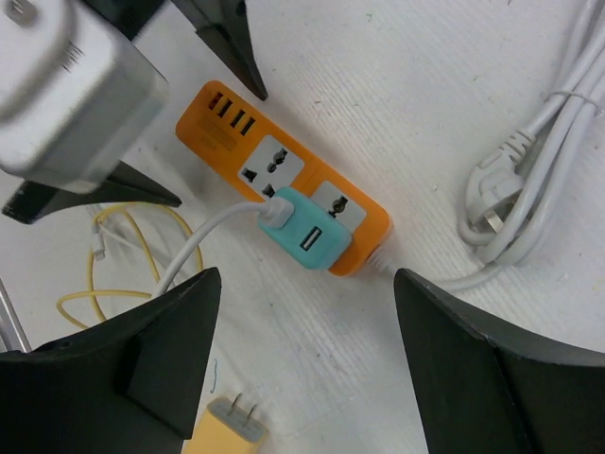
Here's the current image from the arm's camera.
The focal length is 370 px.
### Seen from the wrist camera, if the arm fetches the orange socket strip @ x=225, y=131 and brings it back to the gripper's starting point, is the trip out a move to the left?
Yes

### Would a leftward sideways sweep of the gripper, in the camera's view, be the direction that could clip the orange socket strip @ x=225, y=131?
Yes

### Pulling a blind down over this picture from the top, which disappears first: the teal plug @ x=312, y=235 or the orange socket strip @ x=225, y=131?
The orange socket strip

